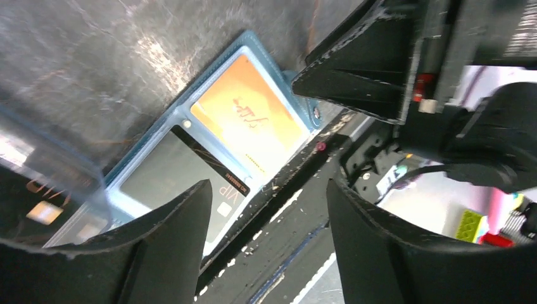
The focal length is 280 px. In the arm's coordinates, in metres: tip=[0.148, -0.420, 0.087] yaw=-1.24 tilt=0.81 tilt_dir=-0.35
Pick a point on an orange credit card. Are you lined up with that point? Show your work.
Orange credit card: at (239, 109)
Where the gripper would land if lowered vertically: (221, 157)
Offset right in the image ≈ 0.016 m
Offset up in the image ≈ 0.034 m
Image right, in the arm's axes = (cos(yaw), sin(yaw)) = (cos(-1.24), sin(-1.24)) = (0.325, -0.946)
Image up, in the arm's axes = (-sin(yaw), cos(yaw)) = (0.946, 0.325)
Move = offset right × image right + offset up × image up = 0.016 × (0.325, -0.946) + 0.034 × (0.946, 0.325) = (0.037, -0.004) m
Target = tip + move = (0.148, -0.420) + (0.037, -0.004) = (0.185, -0.424) m
Length of the move = √(0.037² + (-0.004)²) = 0.037 m
Lined up (within 0.02 m)? 0.037 ≥ 0.02, so no
